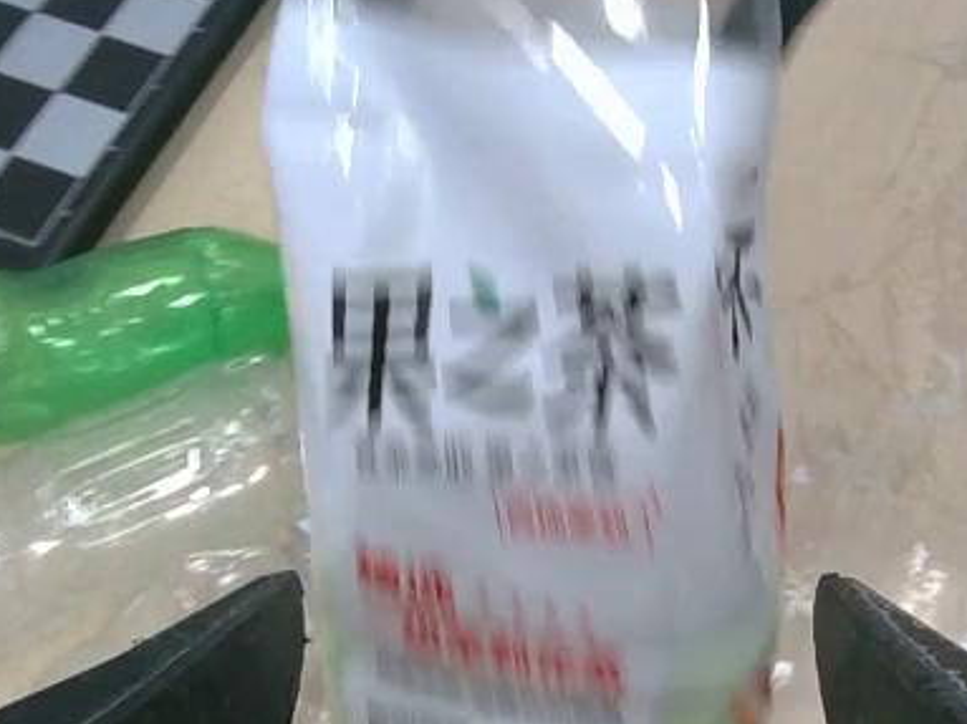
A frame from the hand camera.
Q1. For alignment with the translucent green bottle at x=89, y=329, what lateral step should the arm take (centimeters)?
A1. left by 17.2

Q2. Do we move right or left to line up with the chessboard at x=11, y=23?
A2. left

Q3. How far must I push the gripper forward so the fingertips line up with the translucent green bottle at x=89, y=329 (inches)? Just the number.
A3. 6.9

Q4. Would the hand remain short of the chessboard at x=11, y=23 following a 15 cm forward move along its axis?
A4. yes

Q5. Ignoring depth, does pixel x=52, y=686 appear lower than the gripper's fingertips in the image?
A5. yes

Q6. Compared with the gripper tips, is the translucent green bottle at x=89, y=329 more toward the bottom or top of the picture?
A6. top

